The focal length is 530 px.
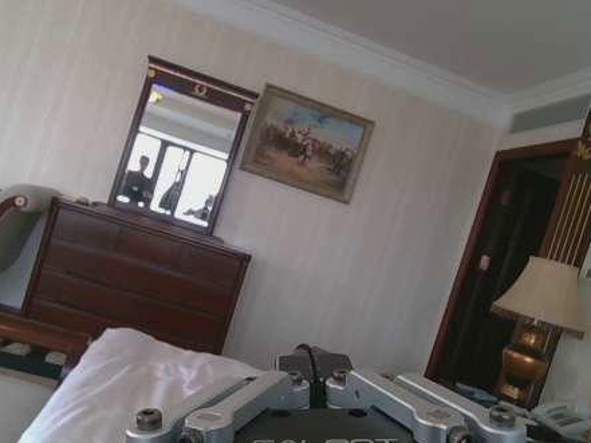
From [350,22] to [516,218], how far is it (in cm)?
177.2

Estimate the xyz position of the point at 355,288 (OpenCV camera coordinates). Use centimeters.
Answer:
(42.3, 47.5, 373.9)

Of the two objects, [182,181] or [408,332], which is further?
[408,332]

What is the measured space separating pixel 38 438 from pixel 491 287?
135.59 inches

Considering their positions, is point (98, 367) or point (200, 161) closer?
point (98, 367)

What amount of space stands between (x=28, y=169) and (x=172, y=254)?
1118mm

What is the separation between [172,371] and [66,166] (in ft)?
7.719

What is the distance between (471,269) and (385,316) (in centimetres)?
68.7

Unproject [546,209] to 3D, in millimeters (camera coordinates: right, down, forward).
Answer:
(1733, -81, 3713)

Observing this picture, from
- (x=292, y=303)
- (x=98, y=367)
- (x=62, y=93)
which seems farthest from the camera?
(x=292, y=303)

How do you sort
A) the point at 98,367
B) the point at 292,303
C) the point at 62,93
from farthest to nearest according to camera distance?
the point at 292,303
the point at 62,93
the point at 98,367

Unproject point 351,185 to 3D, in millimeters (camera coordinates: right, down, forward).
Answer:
(388, -247, 3701)

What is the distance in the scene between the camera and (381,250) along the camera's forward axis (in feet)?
12.367

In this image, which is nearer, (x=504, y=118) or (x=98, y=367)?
(x=98, y=367)

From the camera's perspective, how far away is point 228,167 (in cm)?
347.9

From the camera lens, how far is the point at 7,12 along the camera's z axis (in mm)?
3204

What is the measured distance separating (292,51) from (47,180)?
1.795 m

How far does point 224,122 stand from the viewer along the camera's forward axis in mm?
3470

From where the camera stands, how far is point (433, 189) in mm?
3832

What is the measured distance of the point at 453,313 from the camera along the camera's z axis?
3.758m

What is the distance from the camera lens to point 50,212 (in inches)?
112.84

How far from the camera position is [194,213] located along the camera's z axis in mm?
3455

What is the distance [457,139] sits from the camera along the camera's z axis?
12.645 ft
